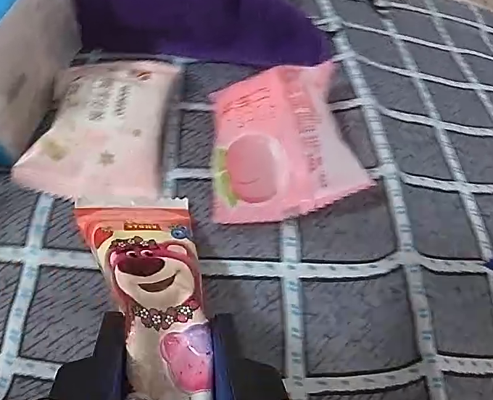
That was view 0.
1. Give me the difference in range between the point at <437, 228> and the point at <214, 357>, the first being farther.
Estimated 0.055 m.
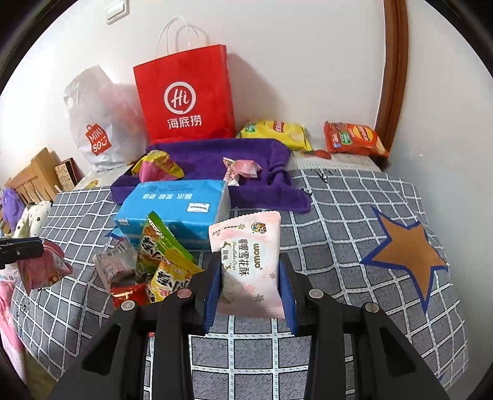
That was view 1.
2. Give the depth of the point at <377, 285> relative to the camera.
The camera is 0.181 m from the point at <377, 285>.
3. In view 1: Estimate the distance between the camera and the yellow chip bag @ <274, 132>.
It's about 0.445 m away.
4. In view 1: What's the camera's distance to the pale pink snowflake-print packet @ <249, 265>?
It's 0.107 m away.
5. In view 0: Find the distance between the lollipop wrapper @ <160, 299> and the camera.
Roughly 0.113 m from the viewpoint.
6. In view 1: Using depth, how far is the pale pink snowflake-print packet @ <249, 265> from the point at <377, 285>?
Roughly 0.182 m.
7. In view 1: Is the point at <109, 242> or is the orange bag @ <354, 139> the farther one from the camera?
My answer is the orange bag @ <354, 139>.
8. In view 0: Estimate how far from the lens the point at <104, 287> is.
Roughly 0.130 m from the viewpoint.
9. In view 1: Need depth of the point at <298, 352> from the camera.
Close to 0.140 m.
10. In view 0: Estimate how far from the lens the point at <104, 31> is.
About 0.200 m from the camera.
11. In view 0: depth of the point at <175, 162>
I'd say 0.165 m.
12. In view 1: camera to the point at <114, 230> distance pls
The point at <114, 230> sits about 0.266 m away.
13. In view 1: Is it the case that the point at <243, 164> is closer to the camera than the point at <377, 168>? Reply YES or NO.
YES
